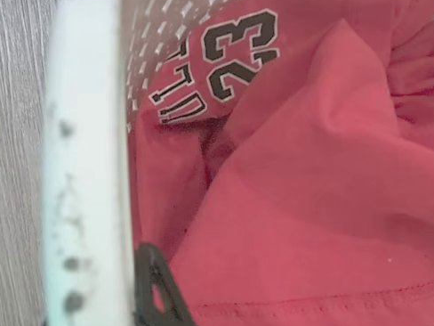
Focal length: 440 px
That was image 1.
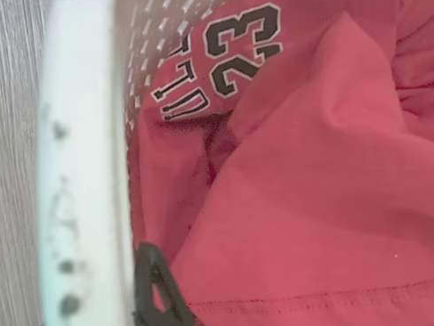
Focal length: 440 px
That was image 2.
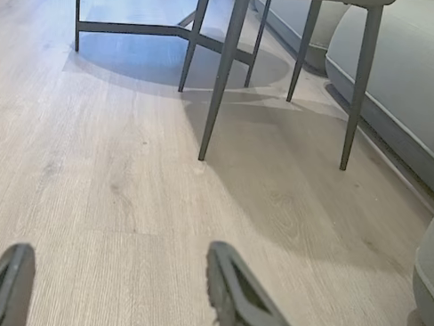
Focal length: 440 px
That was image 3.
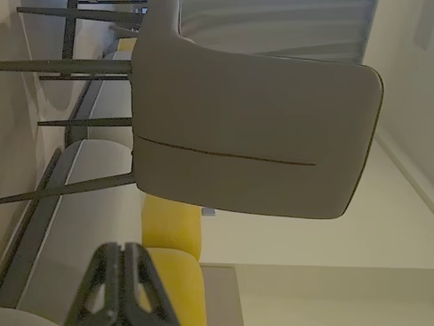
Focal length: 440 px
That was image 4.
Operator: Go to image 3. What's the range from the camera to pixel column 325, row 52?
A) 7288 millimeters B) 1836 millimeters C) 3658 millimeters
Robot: B
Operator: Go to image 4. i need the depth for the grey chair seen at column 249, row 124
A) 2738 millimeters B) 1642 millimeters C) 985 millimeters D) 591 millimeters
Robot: C
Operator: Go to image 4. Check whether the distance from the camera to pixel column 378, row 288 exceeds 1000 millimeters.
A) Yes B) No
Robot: A
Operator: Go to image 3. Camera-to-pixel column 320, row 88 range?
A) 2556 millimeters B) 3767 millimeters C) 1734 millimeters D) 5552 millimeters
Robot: C
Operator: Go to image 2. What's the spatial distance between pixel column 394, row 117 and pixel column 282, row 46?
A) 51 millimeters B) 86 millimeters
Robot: A
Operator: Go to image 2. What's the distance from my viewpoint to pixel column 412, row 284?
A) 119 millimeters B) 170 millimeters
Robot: B
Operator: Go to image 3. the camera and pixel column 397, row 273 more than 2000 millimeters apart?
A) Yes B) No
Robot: B
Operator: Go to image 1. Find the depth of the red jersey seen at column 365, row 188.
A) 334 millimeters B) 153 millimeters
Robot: B
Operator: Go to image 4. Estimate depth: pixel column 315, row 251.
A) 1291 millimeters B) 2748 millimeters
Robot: B
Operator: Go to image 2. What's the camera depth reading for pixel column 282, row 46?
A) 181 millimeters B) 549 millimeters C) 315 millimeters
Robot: A
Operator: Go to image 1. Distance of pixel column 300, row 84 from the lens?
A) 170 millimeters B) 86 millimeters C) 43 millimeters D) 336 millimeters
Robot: A
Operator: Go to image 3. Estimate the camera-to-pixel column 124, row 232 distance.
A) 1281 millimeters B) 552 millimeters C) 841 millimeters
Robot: C
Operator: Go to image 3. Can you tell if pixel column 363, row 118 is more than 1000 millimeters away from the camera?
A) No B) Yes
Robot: B
